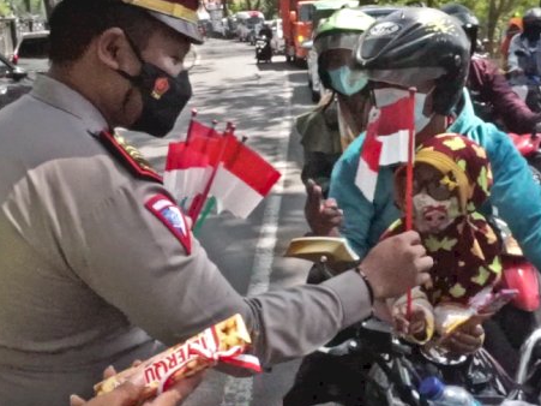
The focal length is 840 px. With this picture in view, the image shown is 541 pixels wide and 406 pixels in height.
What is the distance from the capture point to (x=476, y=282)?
6.70ft

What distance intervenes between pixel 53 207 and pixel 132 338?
0.33 metres

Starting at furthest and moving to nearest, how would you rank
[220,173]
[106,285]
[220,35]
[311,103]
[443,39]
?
[220,35] > [311,103] > [443,39] > [220,173] > [106,285]

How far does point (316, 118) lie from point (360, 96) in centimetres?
66

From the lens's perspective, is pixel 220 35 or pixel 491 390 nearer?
pixel 491 390

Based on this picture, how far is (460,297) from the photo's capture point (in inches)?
80.0

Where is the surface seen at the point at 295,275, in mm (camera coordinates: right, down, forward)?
(175, 506, 5839)

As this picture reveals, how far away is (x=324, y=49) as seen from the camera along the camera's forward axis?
3.89 metres

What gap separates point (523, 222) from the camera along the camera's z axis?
2256mm

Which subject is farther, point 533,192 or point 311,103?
point 311,103

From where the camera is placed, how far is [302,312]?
1.50 m

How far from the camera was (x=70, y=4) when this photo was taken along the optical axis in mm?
1492

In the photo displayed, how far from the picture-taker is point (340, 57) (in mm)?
3791

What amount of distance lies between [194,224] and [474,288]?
2.38ft

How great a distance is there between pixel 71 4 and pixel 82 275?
496 millimetres

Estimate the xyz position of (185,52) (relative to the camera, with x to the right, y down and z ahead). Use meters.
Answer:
(-0.16, -0.29, 1.61)

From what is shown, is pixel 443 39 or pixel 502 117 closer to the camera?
pixel 443 39

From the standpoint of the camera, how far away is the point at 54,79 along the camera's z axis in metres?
1.50

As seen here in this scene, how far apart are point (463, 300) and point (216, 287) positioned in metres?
0.85

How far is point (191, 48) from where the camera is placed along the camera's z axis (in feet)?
5.53

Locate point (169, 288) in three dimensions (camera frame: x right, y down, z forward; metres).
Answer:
(-0.16, 0.14, 1.33)

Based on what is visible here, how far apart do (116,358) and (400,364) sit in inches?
26.0

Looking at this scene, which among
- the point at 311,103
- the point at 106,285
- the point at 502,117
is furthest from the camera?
the point at 311,103
